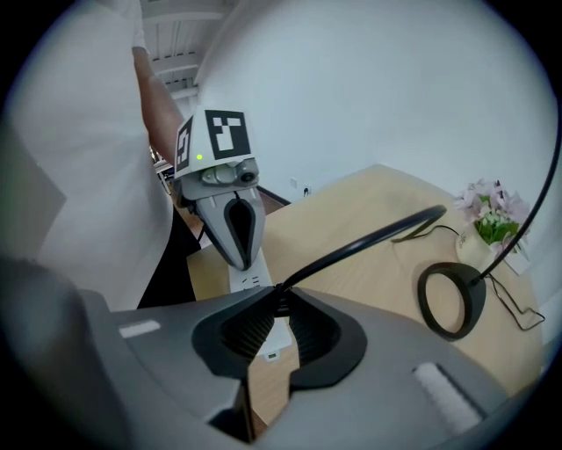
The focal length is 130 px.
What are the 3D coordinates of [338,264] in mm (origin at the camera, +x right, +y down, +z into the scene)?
(95, 70, 206)

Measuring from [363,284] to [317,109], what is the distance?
42.27 inches

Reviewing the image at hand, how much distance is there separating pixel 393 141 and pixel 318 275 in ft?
2.64

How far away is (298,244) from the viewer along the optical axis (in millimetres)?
249

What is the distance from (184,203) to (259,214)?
0.10m

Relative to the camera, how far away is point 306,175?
1.16 meters

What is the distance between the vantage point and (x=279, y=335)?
0.369 ft

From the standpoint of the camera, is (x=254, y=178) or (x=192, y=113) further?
(x=254, y=178)

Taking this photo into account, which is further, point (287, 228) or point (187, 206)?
point (287, 228)

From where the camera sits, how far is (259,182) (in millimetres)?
1979

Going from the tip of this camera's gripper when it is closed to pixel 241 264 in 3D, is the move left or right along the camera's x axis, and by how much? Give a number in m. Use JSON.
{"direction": "left", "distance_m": 0.043}

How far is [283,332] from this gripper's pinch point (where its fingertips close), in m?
0.06

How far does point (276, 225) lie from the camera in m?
0.30

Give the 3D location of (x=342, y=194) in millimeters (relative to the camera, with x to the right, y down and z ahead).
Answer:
(186, -89, 385)

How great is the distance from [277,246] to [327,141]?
3.019ft

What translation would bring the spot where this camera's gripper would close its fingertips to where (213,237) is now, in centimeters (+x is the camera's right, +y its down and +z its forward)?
(-7.2, -3.6, 3.7)

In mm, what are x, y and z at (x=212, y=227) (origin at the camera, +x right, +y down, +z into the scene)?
(-77, 4, 138)

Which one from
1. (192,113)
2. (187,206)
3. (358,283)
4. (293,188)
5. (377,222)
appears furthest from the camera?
(293,188)

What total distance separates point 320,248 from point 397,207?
0.29m

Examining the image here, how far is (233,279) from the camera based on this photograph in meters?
0.17

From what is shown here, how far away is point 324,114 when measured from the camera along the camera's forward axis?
734mm

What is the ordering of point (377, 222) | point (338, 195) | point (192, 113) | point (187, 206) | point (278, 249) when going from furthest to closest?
point (338, 195)
point (377, 222)
point (278, 249)
point (187, 206)
point (192, 113)

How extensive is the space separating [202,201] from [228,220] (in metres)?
0.04

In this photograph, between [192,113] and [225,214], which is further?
[225,214]

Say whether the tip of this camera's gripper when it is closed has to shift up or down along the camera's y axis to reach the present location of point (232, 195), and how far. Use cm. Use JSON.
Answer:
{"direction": "up", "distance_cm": 8.8}

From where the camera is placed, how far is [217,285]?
18.9cm

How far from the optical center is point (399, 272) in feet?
0.58
